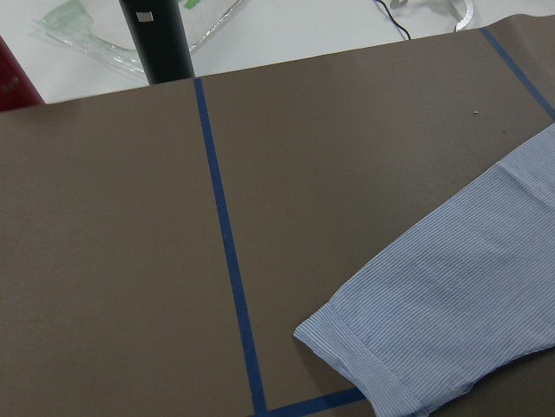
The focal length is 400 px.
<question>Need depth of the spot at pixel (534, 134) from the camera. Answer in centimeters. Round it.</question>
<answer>46</answer>
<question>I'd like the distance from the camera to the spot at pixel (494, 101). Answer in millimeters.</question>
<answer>486</answer>
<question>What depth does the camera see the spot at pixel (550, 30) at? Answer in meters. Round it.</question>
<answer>0.55</answer>
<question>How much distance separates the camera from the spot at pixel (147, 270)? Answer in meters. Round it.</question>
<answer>0.38</answer>
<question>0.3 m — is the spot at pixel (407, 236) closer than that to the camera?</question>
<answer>no</answer>
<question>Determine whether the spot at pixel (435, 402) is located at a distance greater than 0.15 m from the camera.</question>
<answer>yes</answer>
